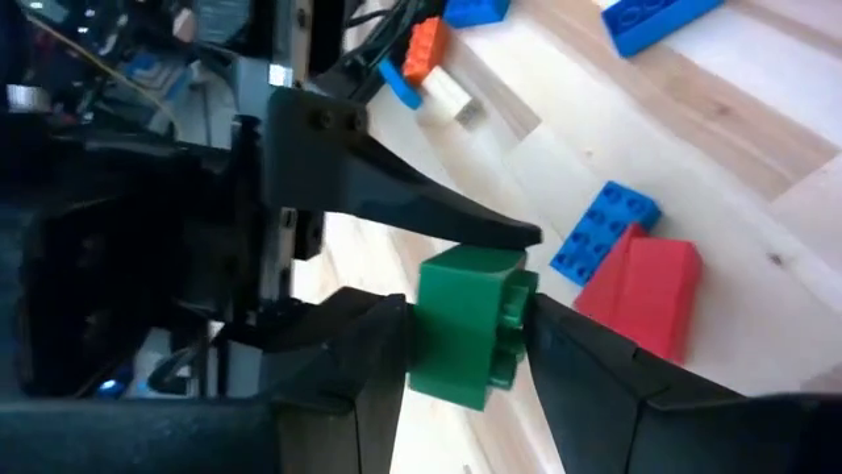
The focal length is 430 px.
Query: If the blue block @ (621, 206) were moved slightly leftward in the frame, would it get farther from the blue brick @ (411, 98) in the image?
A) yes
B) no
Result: B
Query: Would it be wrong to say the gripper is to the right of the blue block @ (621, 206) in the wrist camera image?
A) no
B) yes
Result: B
